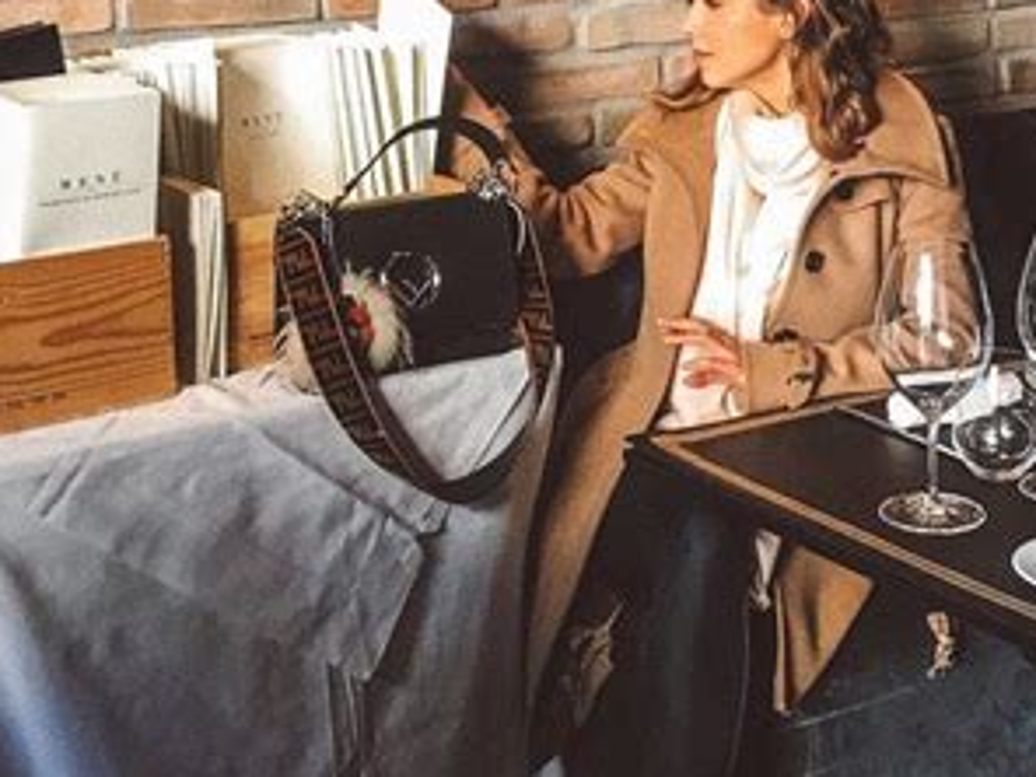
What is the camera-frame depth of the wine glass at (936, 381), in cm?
215.0
